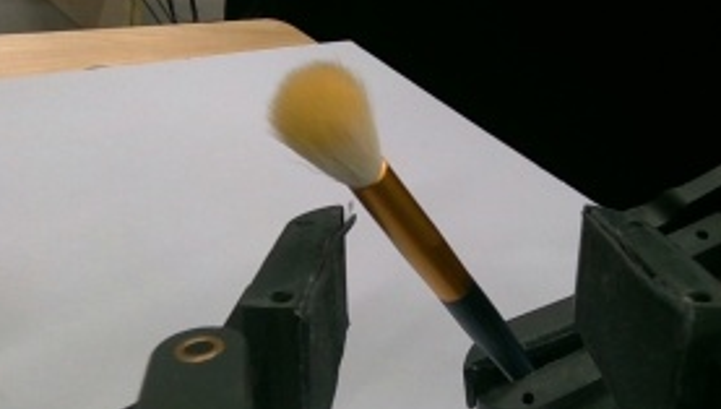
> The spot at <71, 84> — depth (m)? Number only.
0.392
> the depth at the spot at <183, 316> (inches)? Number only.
10.5
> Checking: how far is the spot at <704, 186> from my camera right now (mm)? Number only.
160
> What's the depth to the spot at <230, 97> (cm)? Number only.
44.1
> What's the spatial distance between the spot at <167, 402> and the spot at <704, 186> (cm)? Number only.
16.0
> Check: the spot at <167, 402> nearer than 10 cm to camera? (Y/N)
Y.
